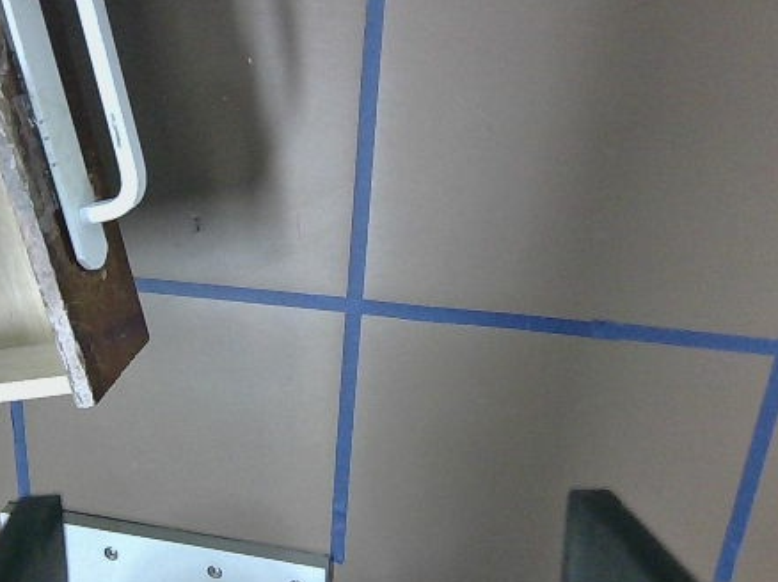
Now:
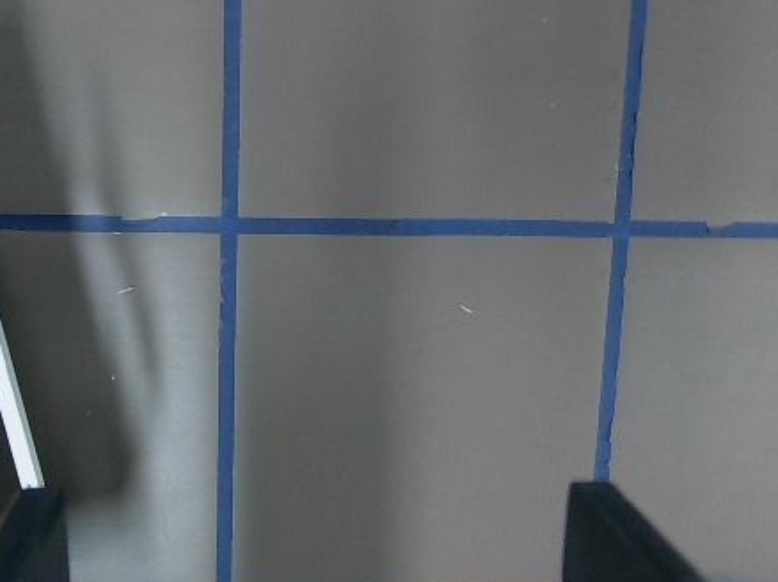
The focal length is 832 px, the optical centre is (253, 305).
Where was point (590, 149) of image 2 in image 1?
out of view
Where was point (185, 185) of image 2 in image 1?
out of view
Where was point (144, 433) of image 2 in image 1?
[280, 122]
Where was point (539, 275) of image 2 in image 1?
out of view
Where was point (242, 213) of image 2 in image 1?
out of view
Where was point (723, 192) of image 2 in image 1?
out of view
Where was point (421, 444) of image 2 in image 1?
[594, 154]
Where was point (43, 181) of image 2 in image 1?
out of view
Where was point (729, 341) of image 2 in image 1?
out of view
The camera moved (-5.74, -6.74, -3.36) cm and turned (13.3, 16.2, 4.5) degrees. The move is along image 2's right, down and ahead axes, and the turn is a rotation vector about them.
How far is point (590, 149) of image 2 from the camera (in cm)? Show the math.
Same point in image 1: out of view, so can't triangulate
Depth ≈ 49.4 cm
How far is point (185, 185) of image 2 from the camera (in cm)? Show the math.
Same point in image 1: out of view, so can't triangulate
Depth ≈ 48.5 cm
